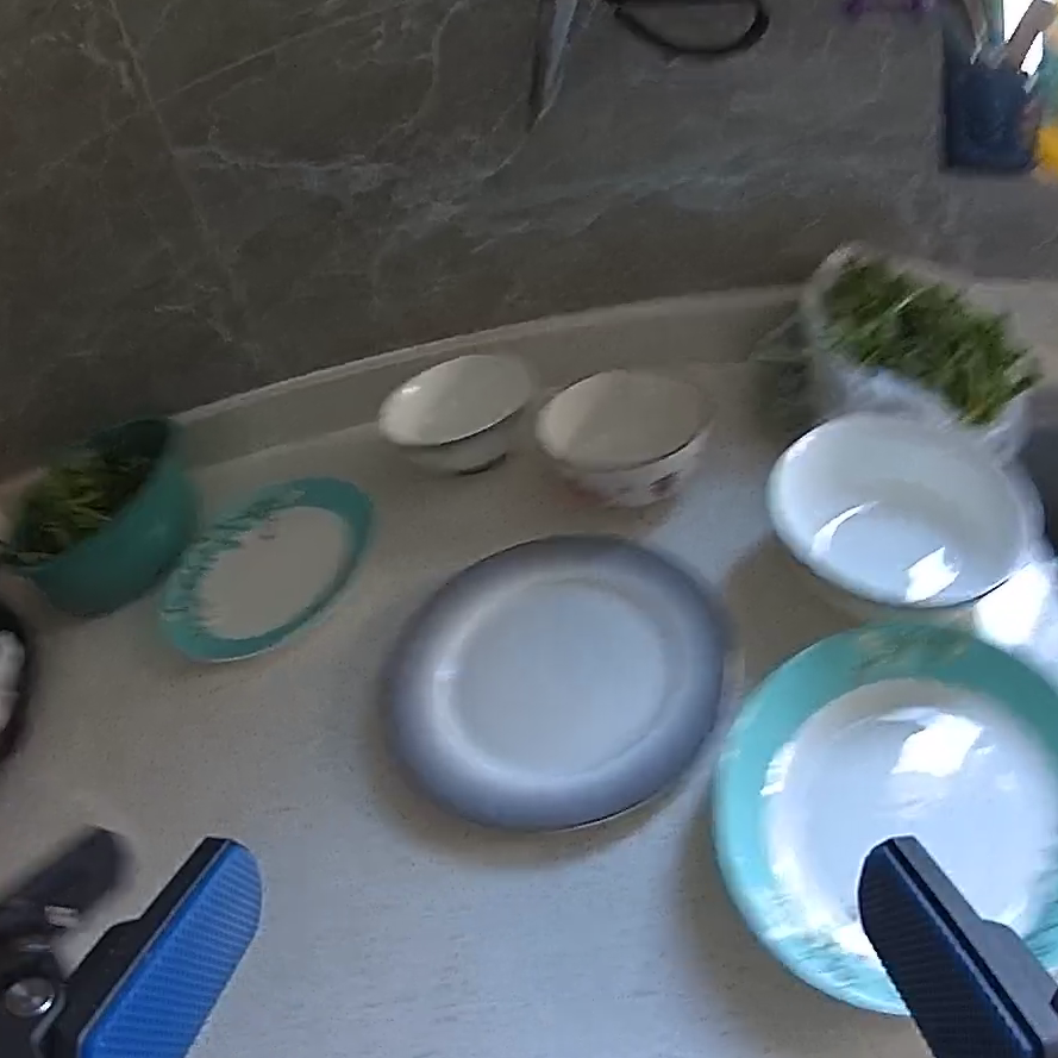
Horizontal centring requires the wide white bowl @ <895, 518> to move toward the left.
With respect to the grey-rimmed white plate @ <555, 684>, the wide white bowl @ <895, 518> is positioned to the right in the frame.
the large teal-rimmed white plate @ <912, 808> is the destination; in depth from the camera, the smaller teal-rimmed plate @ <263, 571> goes closer
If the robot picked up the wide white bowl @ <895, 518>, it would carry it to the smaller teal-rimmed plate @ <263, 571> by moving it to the left in the frame.
